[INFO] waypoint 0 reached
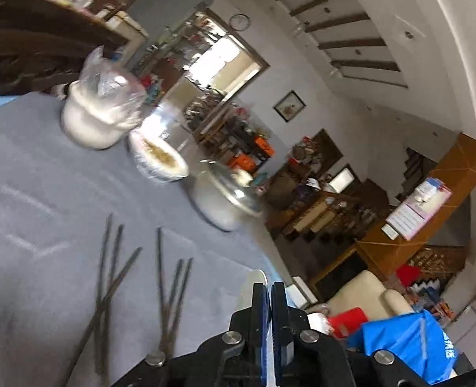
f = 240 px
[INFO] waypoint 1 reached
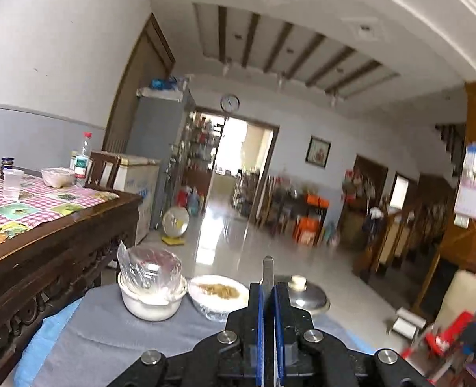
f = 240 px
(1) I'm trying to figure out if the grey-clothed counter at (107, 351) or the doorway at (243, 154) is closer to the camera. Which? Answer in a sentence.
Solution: Comparing the grey-clothed counter at (107, 351) and the doorway at (243, 154), the smaller distance from the camera belongs to the grey-clothed counter.
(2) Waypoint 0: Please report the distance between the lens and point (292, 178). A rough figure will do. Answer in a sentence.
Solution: The photo places point (292, 178) at a depth of 5.2 meters.
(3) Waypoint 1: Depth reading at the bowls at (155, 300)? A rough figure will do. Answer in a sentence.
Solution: The distance between the lens and the bowls at (155, 300) is 0.5 meters.
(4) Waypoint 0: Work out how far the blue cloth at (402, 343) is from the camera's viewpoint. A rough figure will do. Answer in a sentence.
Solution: The distance from the camera to the blue cloth at (402, 343) comes out to 0.9 meters.
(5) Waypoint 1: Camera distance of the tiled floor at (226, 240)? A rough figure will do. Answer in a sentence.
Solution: The camera sees the tiled floor at (226, 240) at a depth of 3.3 meters.
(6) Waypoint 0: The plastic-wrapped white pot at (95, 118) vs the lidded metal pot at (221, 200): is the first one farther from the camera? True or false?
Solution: False.
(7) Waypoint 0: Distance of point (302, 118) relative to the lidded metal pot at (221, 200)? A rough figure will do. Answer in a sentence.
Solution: In the real scene, the lidded metal pot at (221, 200) and point (302, 118) are separated by 4.9 meters, point to point.
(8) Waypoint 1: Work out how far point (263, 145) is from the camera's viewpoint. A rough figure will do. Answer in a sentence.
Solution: The depth of point (263, 145) is 5.1 meters.
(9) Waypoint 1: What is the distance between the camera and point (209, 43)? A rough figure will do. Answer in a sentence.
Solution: The z-distance from the camera to point (209, 43) is 3.3 meters.
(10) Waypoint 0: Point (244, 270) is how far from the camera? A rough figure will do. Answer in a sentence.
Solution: Measured from the camera, point (244, 270) is 0.6 meters away.
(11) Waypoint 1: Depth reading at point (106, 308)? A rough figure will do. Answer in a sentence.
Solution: The camera sees point (106, 308) at a depth of 0.5 meters.
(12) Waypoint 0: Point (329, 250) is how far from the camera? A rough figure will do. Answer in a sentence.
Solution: Seen from the camera, point (329, 250) lies at a depth of 3.3 meters.
